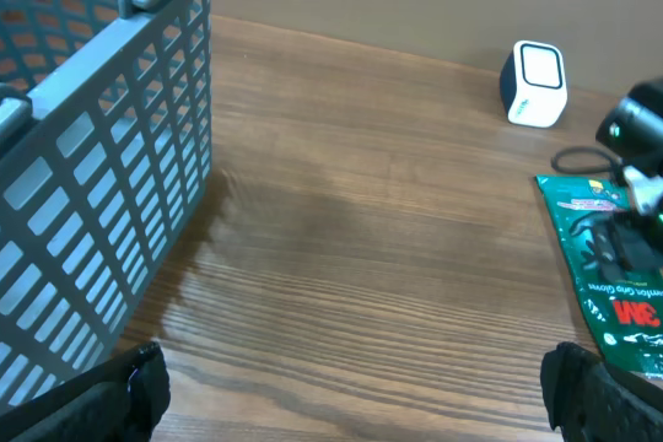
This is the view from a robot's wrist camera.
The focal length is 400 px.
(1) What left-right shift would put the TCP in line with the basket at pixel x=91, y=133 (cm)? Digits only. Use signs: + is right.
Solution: -15.3
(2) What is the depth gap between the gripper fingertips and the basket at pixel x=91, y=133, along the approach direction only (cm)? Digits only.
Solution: 15.3
